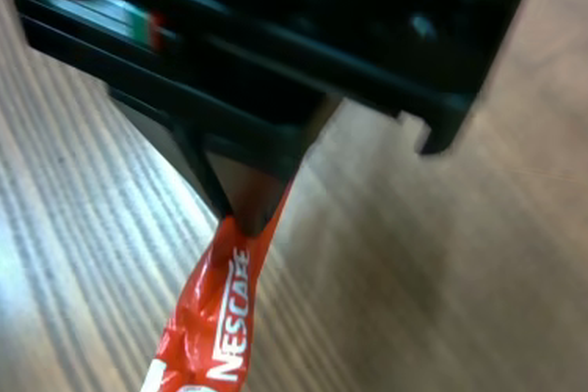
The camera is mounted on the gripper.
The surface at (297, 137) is 15 cm above the table.
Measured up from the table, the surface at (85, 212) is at 0 cm.
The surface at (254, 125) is 15 cm above the table.
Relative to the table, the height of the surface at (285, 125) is 15 cm.
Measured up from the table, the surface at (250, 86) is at 16 cm.
